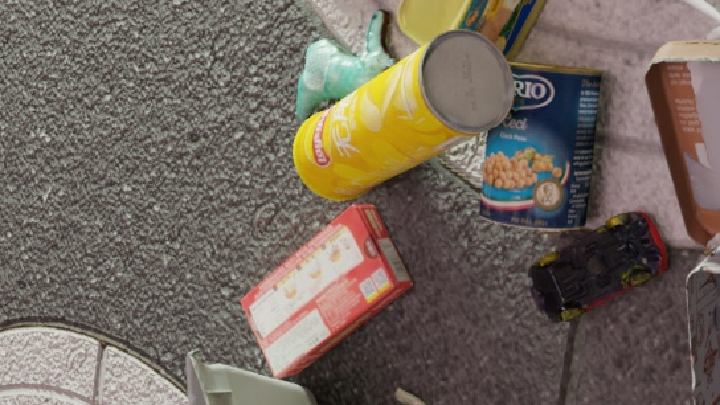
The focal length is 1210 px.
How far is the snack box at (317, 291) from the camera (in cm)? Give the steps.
Edge pixels: (256, 341), (392, 238)
Physical size: about 13.6 cm
Apparent size = sqrt((392 - 256)^2 + (341 - 238)^2) = 171 px
Depth = focal length * physical size / apparent size = 1210 * 13.6 / 171 = 96.2 cm
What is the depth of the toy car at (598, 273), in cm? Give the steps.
Edge pixels: (534, 298), (660, 234)
Physical size: about 9.7 cm
Apparent size = sqrt((660 - 534)^2 + (298 - 234)^2) = 141 px
Depth = focal length * physical size / apparent size = 1210 * 9.7 / 141 = 83.2 cm
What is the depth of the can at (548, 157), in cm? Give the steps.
Edge pixels: (550, 64), (530, 228)
Physical size: about 11.3 cm
Apparent size = sqrt((550 - 530)^2 + (228 - 64)^2) = 165 px
Depth = focal length * physical size / apparent size = 1210 * 11.3 / 165 = 82.9 cm
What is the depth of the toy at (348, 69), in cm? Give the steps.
Edge pixels: (297, 118), (395, 60)
Physical size: about 8.9 cm
Apparent size = sqrt((395 - 297)^2 + (118 - 60)^2) = 114 px
Depth = focal length * physical size / apparent size = 1210 * 8.9 / 114 = 94.5 cm
